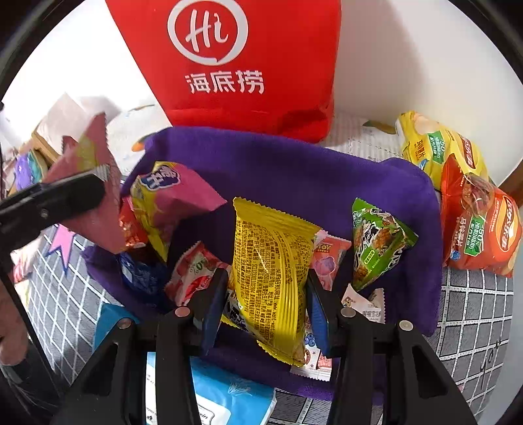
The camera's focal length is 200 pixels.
For the yellow snack packet at x=273, y=242, the width is 4cm.
Seen from the camera, the yellow snack packet at x=273, y=242 lies at a depth of 9cm.
